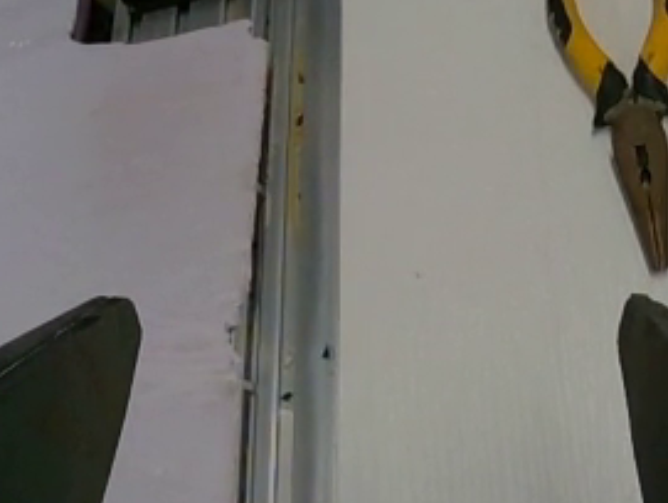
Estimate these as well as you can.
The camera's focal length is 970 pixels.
A string stretched from the surface at (x=664, y=18) to the surface at (x=129, y=472) would measure 29.6 centimetres.
Depth-wise, the surface at (x=664, y=18) exceeds the surface at (x=50, y=339) by 25.9 centimetres.
The distance from the camera to the surface at (x=306, y=462) is 39.5 centimetres.
In this photo, of the surface at (x=250, y=314) and the surface at (x=622, y=472), the one closer to the camera is the surface at (x=622, y=472).
The surface at (x=129, y=472) has a depth from the camera of 42.5 centimetres.
From where the picture was taken, the surface at (x=16, y=75) is about 55.8 centimetres away.
The surface at (x=50, y=339) lies at a distance from the surface at (x=306, y=462) of about 28.0 centimetres.
The Euclidean distance from the surface at (x=16, y=75) to the surface at (x=622, y=472) measures 39.9 centimetres.
